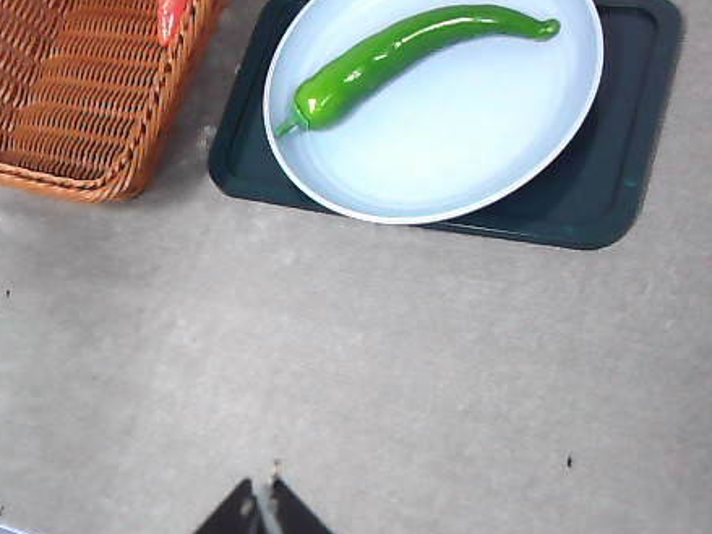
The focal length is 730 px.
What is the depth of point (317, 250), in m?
0.46
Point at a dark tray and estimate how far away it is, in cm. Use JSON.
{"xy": [581, 203], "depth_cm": 40.8}
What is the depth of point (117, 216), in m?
0.52
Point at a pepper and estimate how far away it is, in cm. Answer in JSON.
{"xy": [380, 57], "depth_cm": 44.5}
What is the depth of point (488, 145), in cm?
43.3
